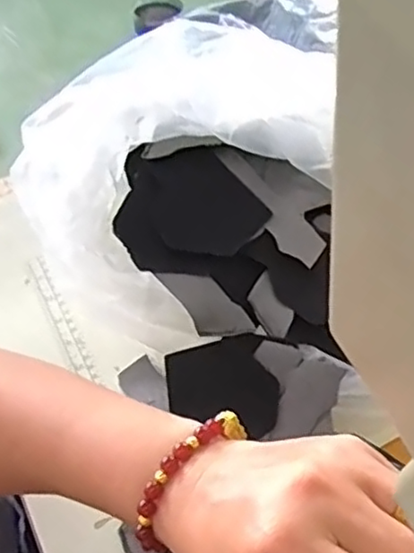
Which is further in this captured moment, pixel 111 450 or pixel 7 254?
pixel 7 254

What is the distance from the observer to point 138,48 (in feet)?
1.54

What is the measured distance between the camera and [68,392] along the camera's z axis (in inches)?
12.91

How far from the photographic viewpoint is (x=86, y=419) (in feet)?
1.01

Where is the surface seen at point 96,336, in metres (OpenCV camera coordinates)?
(-0.087, 0.048, 0.514)

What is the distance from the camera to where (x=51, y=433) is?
0.988 feet

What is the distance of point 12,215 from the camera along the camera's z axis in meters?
0.64

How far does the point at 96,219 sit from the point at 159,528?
27.2cm

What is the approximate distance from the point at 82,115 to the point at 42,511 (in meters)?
0.29

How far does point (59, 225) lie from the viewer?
0.48 metres

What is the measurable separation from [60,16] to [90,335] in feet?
2.08

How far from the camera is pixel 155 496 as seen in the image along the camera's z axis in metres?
0.27

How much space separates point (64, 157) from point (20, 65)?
18.39 inches

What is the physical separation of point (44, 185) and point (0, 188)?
6.28 inches

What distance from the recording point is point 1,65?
881mm

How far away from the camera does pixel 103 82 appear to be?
19.16 inches

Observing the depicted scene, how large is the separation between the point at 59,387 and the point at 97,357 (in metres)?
0.18

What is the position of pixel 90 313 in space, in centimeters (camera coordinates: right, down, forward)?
(-9.0, 3.0, 50.9)

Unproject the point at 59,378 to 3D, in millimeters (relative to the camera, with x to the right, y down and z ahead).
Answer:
(-78, 54, 344)
